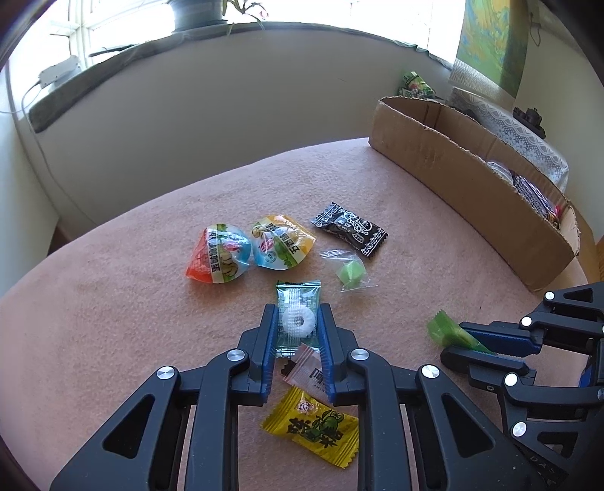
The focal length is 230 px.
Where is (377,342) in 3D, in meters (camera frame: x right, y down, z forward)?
(0.045, 0.051, 0.118)

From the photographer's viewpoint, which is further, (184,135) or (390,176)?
(184,135)

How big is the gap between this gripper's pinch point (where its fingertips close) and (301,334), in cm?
1.9

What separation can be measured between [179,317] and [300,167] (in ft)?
0.550

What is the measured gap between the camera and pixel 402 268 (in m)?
0.147

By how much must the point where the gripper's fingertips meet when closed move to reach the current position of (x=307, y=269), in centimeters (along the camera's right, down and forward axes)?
(0.6, -2.3, 1.6)

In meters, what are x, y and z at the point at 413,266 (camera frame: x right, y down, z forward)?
(0.081, 0.011, 0.148)

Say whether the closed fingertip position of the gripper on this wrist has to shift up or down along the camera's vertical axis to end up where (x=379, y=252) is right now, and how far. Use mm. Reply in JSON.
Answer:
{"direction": "up", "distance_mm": 33}

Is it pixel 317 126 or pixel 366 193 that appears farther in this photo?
pixel 317 126

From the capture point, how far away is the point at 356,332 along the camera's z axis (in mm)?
121

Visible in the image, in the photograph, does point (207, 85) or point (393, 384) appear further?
point (207, 85)

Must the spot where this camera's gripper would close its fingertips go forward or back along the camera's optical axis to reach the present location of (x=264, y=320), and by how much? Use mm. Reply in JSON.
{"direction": "back", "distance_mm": 27}

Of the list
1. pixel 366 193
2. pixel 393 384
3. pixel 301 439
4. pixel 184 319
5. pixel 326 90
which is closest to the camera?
pixel 393 384

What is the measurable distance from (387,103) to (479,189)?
147 millimetres

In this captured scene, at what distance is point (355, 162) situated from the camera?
22.4 cm

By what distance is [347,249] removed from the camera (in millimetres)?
156

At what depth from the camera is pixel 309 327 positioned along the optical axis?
0.114m

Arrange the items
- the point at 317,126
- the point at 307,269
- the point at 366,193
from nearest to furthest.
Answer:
the point at 307,269 → the point at 366,193 → the point at 317,126

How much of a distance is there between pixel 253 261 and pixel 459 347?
137 millimetres

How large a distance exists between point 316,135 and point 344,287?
26.39 inches

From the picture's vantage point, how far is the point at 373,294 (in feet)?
0.449

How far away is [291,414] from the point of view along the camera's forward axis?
89 millimetres

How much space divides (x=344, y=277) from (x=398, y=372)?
72 mm

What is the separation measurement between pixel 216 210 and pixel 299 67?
54.6cm

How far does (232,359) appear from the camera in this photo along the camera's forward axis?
0.076m

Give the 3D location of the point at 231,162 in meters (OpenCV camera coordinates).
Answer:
(-0.184, -0.245, 0.598)

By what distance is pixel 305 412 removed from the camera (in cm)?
8.9
